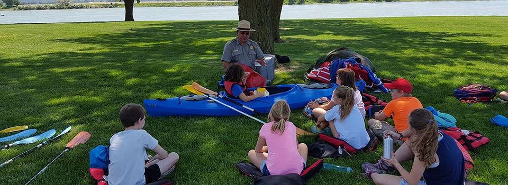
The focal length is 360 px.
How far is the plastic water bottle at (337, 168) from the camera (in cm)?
367.0
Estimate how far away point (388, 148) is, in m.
3.31
